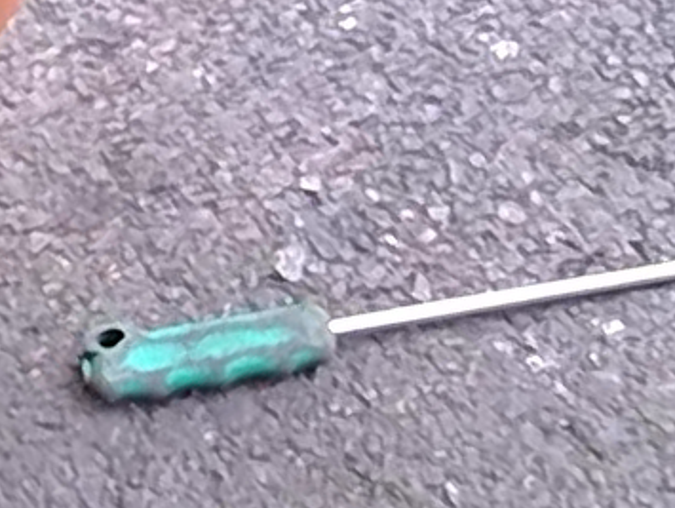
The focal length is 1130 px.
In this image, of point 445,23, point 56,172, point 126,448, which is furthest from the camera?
point 445,23

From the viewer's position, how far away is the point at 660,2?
1.811ft

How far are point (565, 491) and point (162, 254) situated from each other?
0.188 m

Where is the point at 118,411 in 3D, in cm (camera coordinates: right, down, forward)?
(-8.5, 6.1, 43.5)

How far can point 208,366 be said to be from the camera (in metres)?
0.427

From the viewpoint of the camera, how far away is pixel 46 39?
515 mm

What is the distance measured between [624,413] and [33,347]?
23.8 cm

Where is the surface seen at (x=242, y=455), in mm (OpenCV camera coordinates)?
(-37, 78, 433)

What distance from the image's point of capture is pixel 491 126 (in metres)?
0.512

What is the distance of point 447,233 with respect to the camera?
486mm

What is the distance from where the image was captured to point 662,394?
1.511 feet

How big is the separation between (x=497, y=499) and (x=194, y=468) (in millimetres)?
116

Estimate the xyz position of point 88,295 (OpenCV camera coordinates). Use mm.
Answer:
(-102, 17, 459)

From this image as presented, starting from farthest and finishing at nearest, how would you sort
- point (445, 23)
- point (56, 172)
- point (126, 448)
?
point (445, 23) > point (56, 172) > point (126, 448)

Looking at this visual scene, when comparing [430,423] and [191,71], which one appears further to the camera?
[191,71]

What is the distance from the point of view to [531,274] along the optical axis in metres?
0.479

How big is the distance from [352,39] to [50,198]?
15.8 cm

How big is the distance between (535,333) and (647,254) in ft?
0.206

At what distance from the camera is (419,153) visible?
50.3 cm

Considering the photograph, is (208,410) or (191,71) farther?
(191,71)

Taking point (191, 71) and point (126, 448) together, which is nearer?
point (126, 448)

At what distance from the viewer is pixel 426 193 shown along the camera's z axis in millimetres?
494

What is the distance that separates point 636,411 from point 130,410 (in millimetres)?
201
